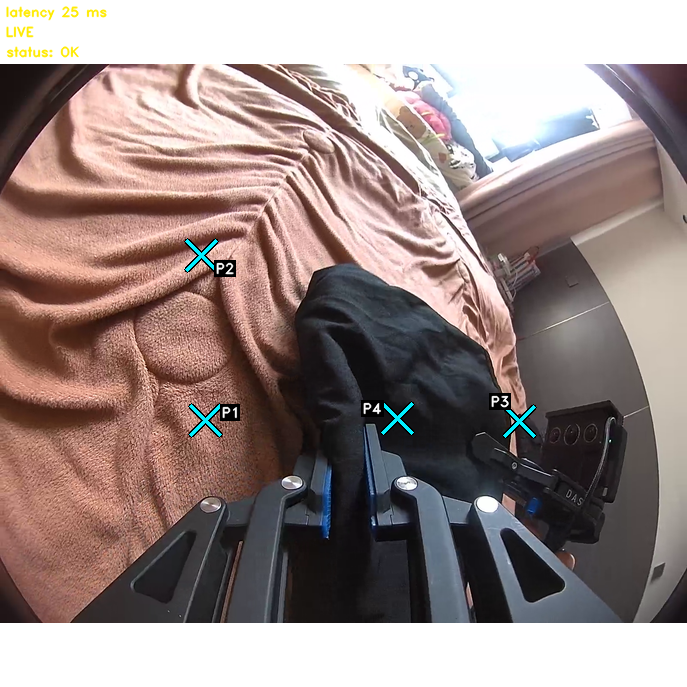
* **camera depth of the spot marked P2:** 12 cm
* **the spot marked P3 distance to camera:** 53 cm
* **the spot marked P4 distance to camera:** 13 cm
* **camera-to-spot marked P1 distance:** 11 cm
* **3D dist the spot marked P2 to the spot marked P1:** 9 cm
